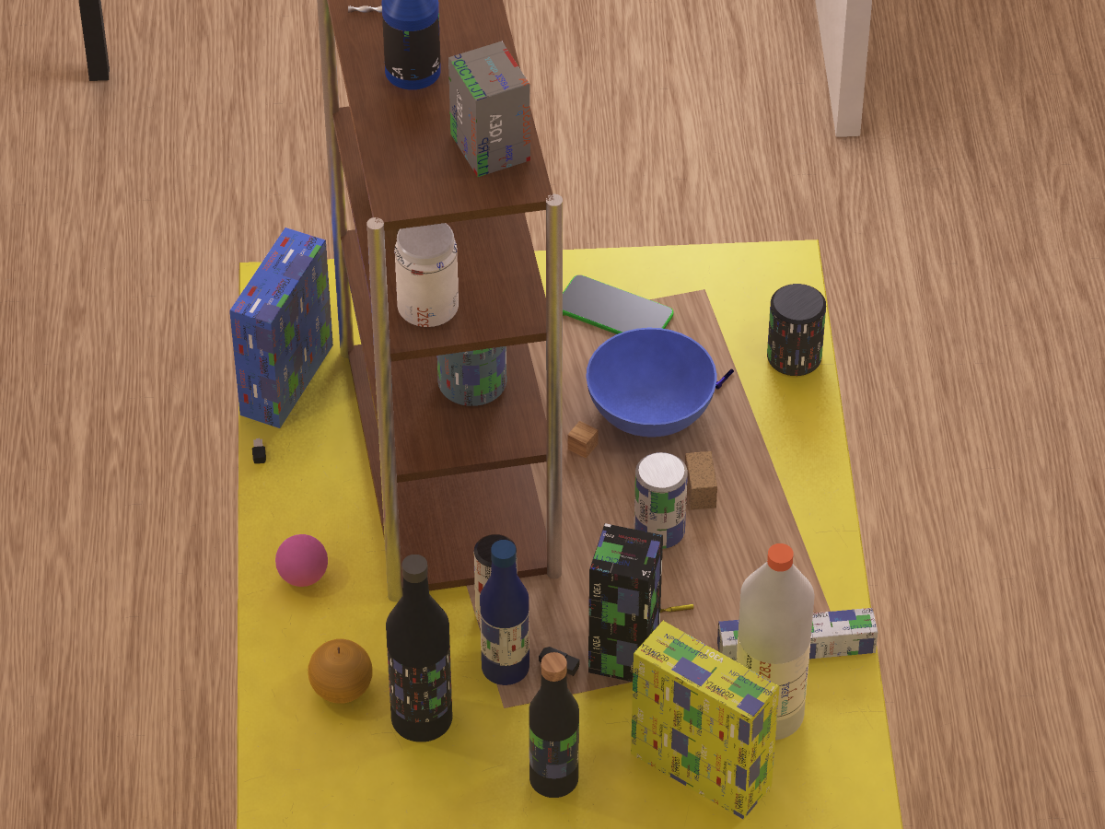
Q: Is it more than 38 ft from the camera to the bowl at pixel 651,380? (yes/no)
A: No.
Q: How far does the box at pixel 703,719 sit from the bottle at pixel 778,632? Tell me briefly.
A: It comes to 0.4 ft.
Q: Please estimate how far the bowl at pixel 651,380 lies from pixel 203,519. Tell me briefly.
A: Roughly 3.1 ft.
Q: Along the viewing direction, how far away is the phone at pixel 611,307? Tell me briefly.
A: Around 16.0 ft.
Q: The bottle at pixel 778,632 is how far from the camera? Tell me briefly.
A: Close to 14.0 ft.
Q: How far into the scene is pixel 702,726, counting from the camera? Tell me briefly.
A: Roughly 14.0 ft.
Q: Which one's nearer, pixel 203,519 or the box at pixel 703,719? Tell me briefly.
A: The box at pixel 703,719 sits closer.
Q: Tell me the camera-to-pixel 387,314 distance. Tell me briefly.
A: I'd say 13.7 ft.
